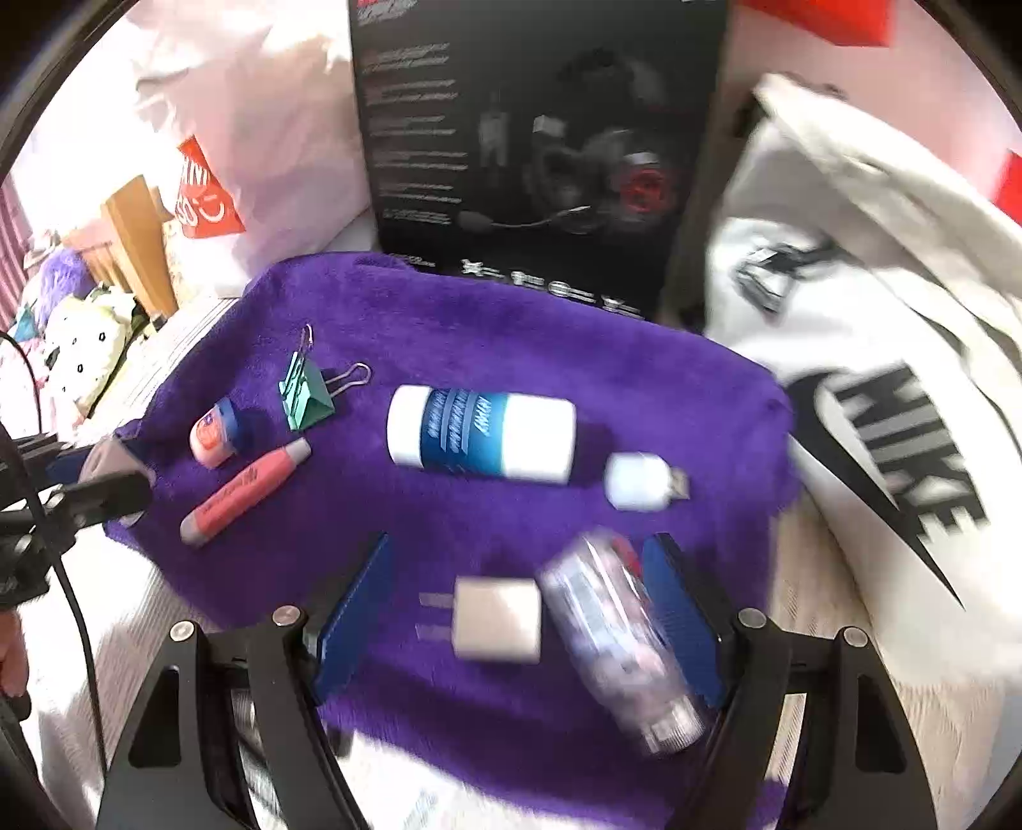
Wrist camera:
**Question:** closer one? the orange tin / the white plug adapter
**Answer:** the white plug adapter

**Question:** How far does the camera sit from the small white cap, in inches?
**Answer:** 6.2 inches

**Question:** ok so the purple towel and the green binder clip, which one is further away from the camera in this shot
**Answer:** the purple towel

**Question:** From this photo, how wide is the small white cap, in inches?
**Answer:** 1.0 inches

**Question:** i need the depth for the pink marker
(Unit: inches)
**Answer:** 6.2 inches

